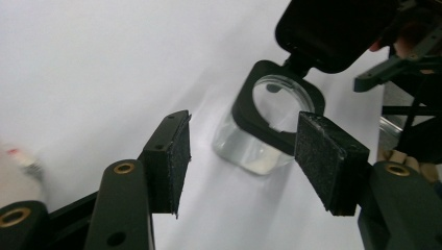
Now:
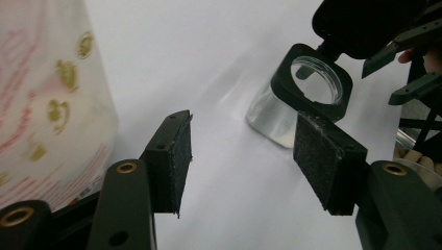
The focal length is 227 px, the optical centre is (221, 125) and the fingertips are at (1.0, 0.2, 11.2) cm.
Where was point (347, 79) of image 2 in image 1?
[319, 97]
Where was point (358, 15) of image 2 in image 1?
[325, 25]
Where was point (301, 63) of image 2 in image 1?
[267, 81]
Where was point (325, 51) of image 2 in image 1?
[293, 66]
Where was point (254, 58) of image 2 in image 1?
[220, 73]
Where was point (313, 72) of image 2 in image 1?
[281, 89]
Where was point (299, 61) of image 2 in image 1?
[264, 81]
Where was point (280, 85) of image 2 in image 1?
[242, 115]
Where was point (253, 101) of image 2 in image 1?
[219, 126]
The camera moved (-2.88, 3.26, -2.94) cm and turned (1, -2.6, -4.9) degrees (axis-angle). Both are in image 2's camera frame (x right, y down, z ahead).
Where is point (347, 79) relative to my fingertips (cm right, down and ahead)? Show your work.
In image 1: (319, 97)
Lens distortion: small
Without the rotation = (319, 97) rotated by (-1, 2.6, 4.9) degrees = (333, 110)
Parallax in y = 110 - 79 = 31 px
Pixels from centre = 110 - 125 = -15 px
Depth = (focal length * move down - pixels from centre * move ahead) / parallax = (227 * 3.26 - (-15) * (-2.94)) / 31 = (740.02 - 44.1) / 31 = 695.92 / 31 = 22.4 cm
Right of the camera = (x - centre x) * depth / focal length = (347 - 221) * 22.4 / 227 = 12.4 cm
Down from the camera = (y - centre y) * depth / focal length = (79 - 125) * 22.4 / 227 = -4.5 cm
From the fingertips = (right, down, depth) - fingertips = (12.4, -4.5, 22.4) - (1.0, 0.2, 11.2) = (11.4, -4.7, 11.2) cm
Between the fingers? no
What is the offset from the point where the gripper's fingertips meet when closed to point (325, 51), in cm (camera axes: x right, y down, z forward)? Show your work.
In image 1: (293, 66)
Lens distortion: small
Without the rotation = (293, 66) rotated by (-1, 2.6, 4.9) degrees = (309, 76)
Parallax in y = 76 - 51 = 25 px
Pixels from centre = 76 - 125 = -49 px
Depth = (focal length * move down - pixels from centre * move ahead) / parallax = (227 * 3.26 - (-49) * (-2.94)) / 25 = (740.02 - 144.06) / 25 = 595.96 / 25 = 23.8 cm
Right of the camera ≈ 11.1 cm
Down from the camera ≈ -7.8 cm
From the fingertips = (right, down, depth) - fingertips = (11.1, -7.8, 23.8) - (1.0, 0.2, 11.2) = (10.1, -8.0, 12.6) cm
Between the fingers? no
